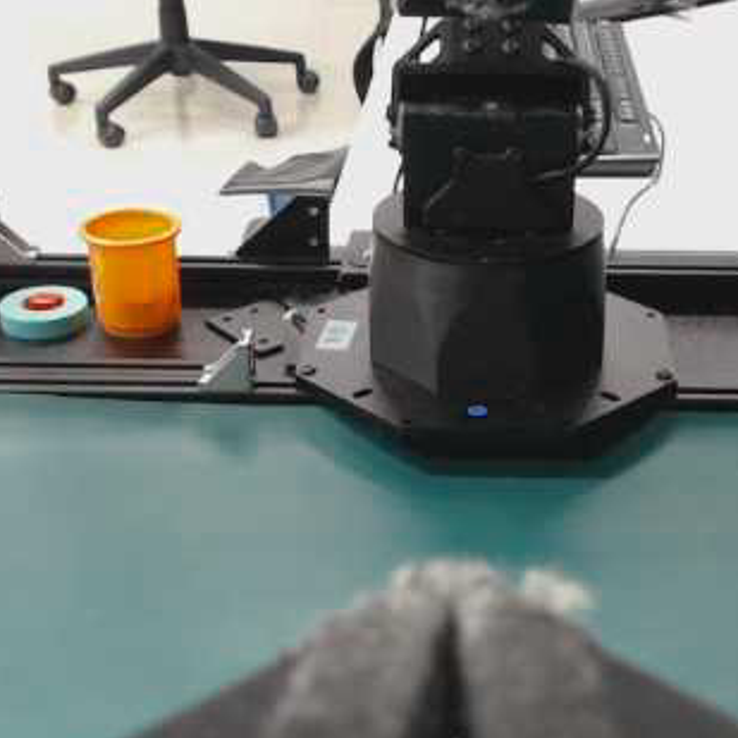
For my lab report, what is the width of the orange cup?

48 mm

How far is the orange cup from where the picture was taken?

873 mm

